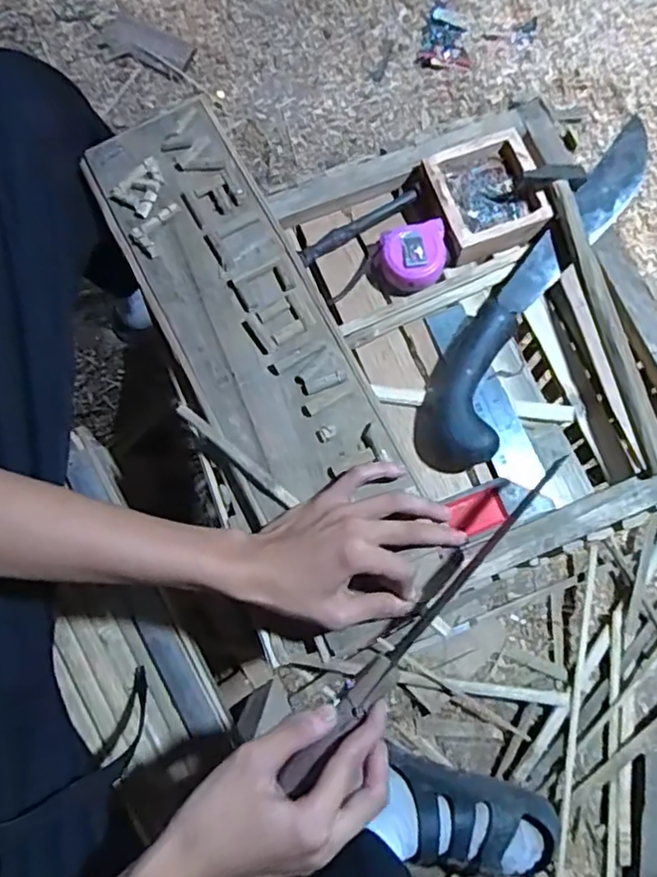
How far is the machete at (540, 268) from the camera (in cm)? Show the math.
Endpoints: (636, 115), (442, 473)
Physical size ≈ 36.0 cm
Apparent size = √((636 − 442)² + (473 − 115)²) = 407 px
Focal length ≈ 630 px
Depth = focal length × physical size ÷ apparent size = 630 × 36.0 ÷ 407 = 55.7 cm
